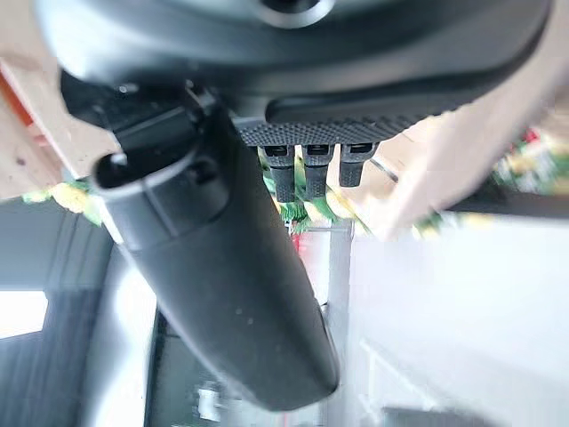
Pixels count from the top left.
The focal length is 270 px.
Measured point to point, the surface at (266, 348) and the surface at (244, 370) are 0.011 m apart.
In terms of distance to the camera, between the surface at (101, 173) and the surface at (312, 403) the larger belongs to the surface at (312, 403).
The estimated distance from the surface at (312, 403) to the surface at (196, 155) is 0.100 m.
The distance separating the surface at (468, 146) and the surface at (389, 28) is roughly 0.149 m.
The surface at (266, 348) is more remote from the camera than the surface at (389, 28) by 0.034 m.
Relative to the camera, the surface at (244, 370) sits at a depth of 0.083 m.
